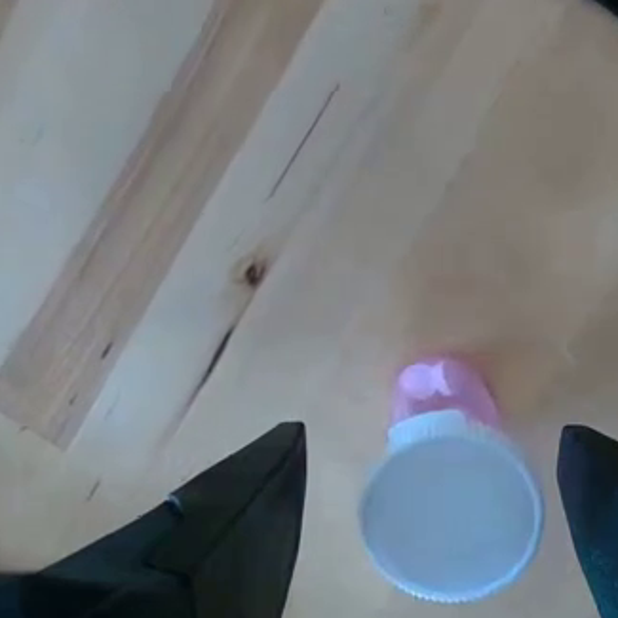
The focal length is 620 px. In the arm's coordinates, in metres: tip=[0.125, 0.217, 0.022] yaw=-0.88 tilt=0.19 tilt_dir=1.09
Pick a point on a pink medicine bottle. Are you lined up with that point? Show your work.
Pink medicine bottle: pixel (451, 514)
Where the gripper would land: (444, 454)
Gap right in the image ≈ 0.001 m
Gap up in the image ≈ -0.001 m
Image right, in the arm's axes = (cos(yaw), sin(yaw)) = (cos(-0.88), sin(-0.88)) = (0.637, -0.771)
Image up, in the arm's axes = (-sin(yaw), cos(yaw)) = (0.771, 0.637)
Move = gap right × image right + gap up × image up = 0.001 × (0.637, -0.771) + (-0.001) × (0.771, 0.637) = (0.000, -0.001) m
New position = tip + move = (0.125, 0.217) + (0.000, -0.001) = (0.125, 0.216) m
Length of the move = √(0.000² + (-0.001)²) = 0.001 m
Lined up (within 0.02 m)? 0.001 < 0.02, so yes
